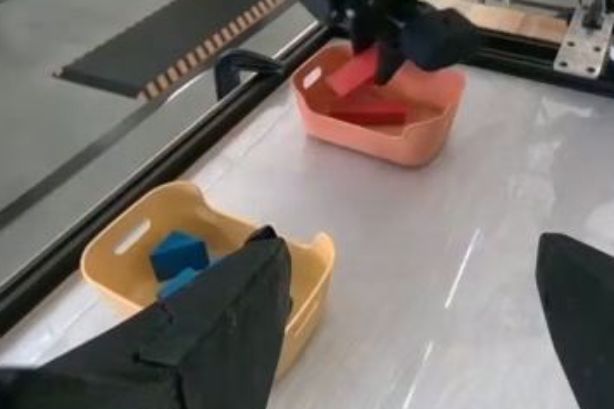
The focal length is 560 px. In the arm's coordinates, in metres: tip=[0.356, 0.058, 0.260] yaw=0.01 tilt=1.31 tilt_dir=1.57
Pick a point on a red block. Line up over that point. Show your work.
Red block: at (354, 75)
Where the gripper would land: below the image
Offset right in the image: about -0.015 m
Offset up in the image: about 0.400 m
Image right, in the arm's axes = (cos(yaw), sin(yaw)) = (cos(0.01), sin(0.01)) = (1.000, 0.010)
Image up, in the arm's axes = (-sin(yaw), cos(yaw)) = (-0.010, 1.000)
Move = offset right * image right + offset up * image up = -0.015 * (1.000, 0.010) + 0.400 * (-0.010, 1.000) = (-0.019, 0.400) m
Goal = tip + move = (0.356, 0.058) + (-0.019, 0.400) = (0.337, 0.458) m
Length of the move = sqrt((-0.019)^2 + 0.400^2) = 0.400 m
Lined up before the move (within 0.02 m)? 0.400 >= 0.02, so no
